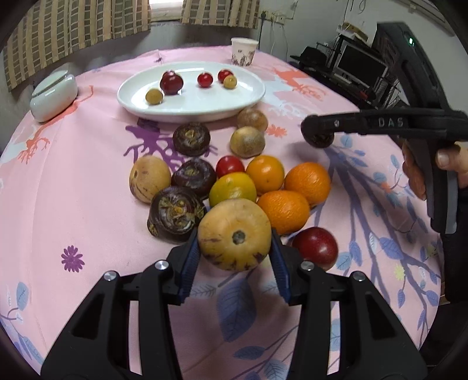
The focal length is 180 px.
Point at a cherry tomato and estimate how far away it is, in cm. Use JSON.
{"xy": [230, 166], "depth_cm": 16.6}
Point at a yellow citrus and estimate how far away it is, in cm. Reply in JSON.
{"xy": [232, 188], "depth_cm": 13.7}
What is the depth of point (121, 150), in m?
0.18
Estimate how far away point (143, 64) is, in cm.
37.1
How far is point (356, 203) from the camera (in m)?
0.19
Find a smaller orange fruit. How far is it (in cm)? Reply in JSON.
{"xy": [264, 174], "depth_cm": 15.8}
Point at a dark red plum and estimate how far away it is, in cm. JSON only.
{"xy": [315, 248], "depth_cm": 11.5}
